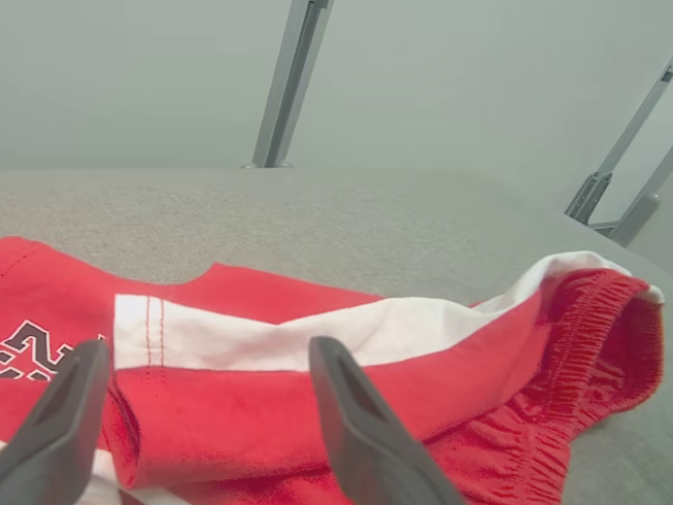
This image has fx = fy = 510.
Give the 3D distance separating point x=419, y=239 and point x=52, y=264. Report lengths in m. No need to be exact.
Best guess: 0.30 metres.
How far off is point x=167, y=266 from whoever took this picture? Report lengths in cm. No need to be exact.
The camera is 28 centimetres from point x=167, y=266.
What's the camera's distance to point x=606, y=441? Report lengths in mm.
It's about 314 millimetres away.
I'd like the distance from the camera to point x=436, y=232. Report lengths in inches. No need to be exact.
Estimated at 18 inches.
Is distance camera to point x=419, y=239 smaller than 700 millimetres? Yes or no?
yes
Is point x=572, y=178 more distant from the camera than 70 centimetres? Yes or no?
yes
